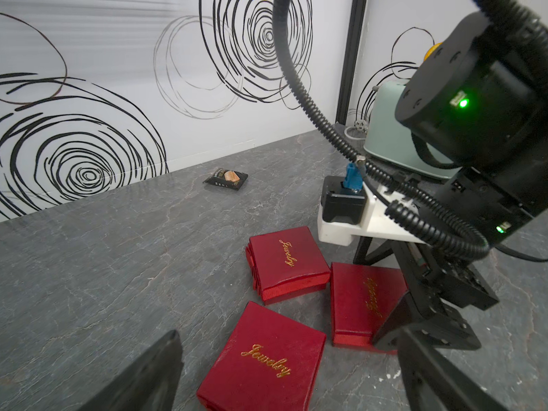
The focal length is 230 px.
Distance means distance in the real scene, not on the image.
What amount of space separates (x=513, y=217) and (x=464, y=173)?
0.041 m

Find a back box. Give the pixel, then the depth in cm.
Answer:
[288, 263], 28.1 cm

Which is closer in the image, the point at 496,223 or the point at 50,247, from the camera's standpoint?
the point at 496,223

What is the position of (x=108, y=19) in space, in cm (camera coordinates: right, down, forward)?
(-28.2, -29.9, 41.7)

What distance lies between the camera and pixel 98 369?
0.765 ft

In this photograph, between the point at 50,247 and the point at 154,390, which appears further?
the point at 50,247

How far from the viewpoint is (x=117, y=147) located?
0.505 meters

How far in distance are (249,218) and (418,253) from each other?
28.2 cm

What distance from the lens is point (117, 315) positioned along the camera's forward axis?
10.86 inches

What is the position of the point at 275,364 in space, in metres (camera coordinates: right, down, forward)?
(0.002, 0.128, 0.197)

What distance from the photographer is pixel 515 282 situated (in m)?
0.292

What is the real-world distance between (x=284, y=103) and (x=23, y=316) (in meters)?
0.654

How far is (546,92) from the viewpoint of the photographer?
0.113m

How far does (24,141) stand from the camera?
1.392ft

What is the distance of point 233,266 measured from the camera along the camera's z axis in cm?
32.7

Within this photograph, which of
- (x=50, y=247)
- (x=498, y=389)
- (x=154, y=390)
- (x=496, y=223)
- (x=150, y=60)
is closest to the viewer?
(x=154, y=390)

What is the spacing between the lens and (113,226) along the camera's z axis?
397 millimetres

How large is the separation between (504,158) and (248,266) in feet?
0.932
